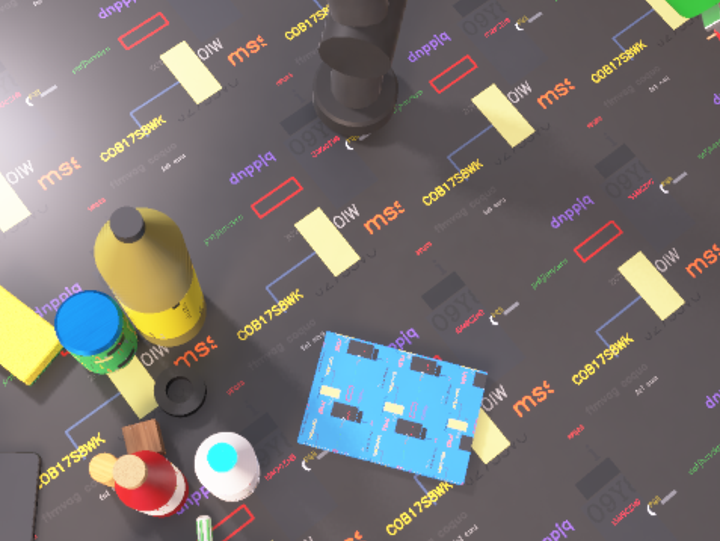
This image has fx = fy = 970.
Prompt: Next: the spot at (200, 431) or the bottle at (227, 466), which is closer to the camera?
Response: The bottle at (227, 466)

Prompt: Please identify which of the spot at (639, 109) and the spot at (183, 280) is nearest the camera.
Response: The spot at (183, 280)

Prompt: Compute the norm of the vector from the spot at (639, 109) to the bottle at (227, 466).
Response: About 72.8 centimeters

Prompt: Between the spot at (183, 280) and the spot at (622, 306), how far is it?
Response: About 55.7 centimeters

